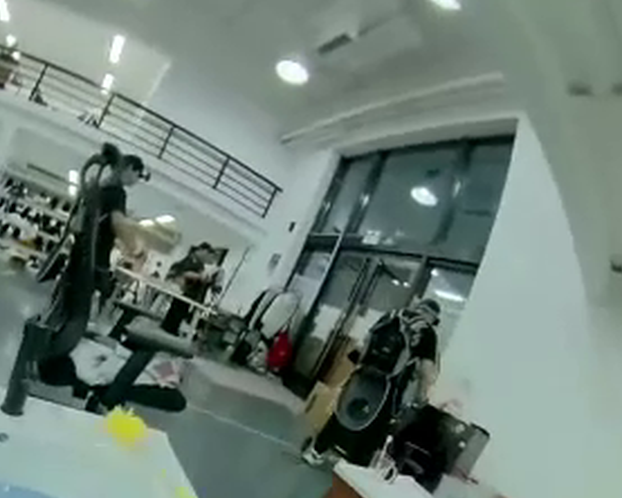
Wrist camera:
Of the spot at pixel x=324, y=140 and the spot at pixel x=306, y=317, the camera is closer to the spot at pixel x=306, y=317.
Between the spot at pixel x=183, y=214 and the spot at pixel x=55, y=144, the one that comes first in depth is the spot at pixel x=55, y=144.
The straight-line distance between the spot at pixel x=306, y=317 and the spot at pixel x=308, y=270 is 0.9 m.
Comparing how far the spot at pixel x=39, y=120 and the spot at pixel x=180, y=75 are from the camera, the nearer is the spot at pixel x=39, y=120.
The range from the camera to the spot at pixel x=308, y=270 is 6.1 m.
